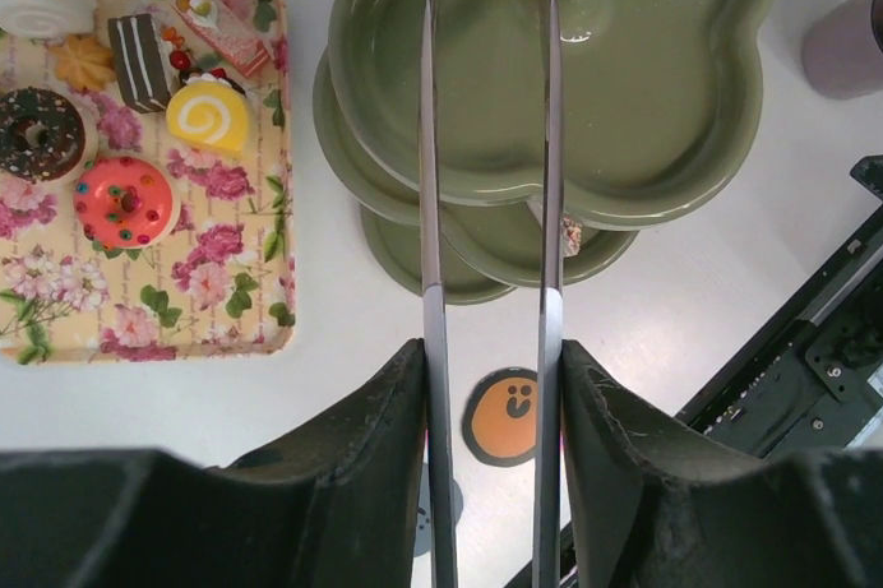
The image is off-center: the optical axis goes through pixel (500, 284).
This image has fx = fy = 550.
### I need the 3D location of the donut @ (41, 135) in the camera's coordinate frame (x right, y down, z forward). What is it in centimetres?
(-33.8, -10.9, 40.0)

